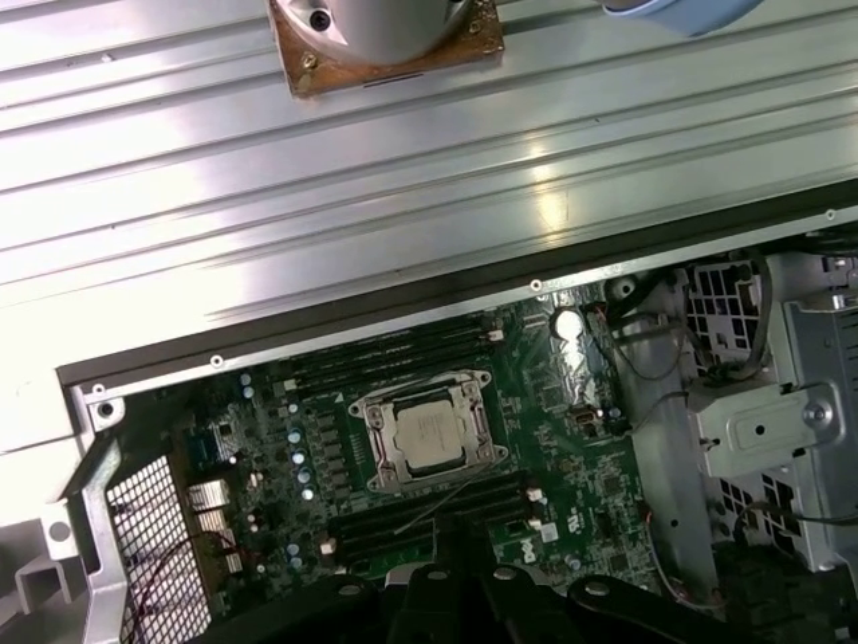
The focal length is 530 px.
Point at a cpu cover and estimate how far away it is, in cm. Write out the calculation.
Location: (382, 415)
Opposite edges: (371, 445), (487, 417)
Span in the image = sqrt((487 - 371)^2 + (445 - 417)^2) = 119 px
True span ≈ 8.4 cm
Distance = focal length * true span / span in the image = 530 * 8.4 / 119 = 37.4 cm
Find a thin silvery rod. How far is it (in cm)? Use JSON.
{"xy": [409, 525], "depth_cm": 37.4}
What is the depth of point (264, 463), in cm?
37.0
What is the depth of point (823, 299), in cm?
29.4
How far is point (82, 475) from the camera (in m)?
0.228
